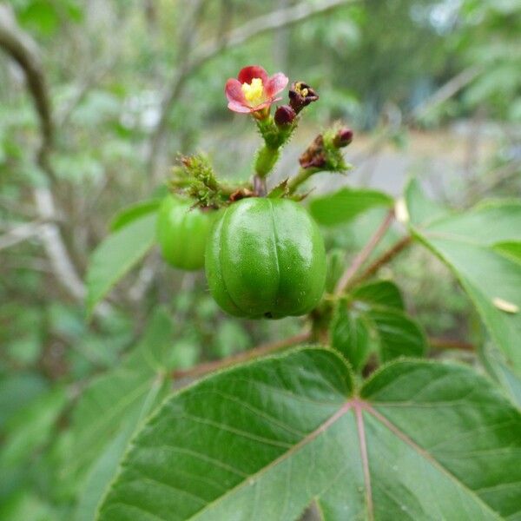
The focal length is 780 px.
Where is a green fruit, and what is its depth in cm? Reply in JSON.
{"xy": [266, 260], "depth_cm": 8.1}
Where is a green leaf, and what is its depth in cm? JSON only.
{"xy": [118, 394], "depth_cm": 12.6}
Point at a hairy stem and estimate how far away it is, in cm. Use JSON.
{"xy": [240, 357], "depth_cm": 11.1}
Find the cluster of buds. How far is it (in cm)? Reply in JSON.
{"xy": [273, 138], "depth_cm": 8.4}
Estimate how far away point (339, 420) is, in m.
0.094
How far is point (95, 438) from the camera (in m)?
0.127
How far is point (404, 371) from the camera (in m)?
0.094
